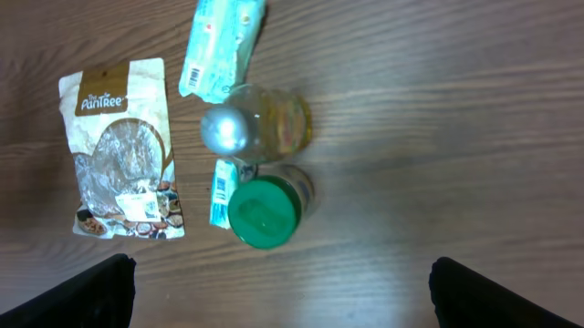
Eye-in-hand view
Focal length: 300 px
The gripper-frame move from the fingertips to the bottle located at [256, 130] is 0.022 metres left, 0.010 metres up and 0.112 metres forward.
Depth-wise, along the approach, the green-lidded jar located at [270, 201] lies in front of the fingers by 0.154 metres.
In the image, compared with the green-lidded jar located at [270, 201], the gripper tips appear lower.
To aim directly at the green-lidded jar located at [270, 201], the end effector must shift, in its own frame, down.
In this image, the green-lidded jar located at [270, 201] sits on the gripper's left.
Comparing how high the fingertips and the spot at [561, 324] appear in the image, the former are higher.
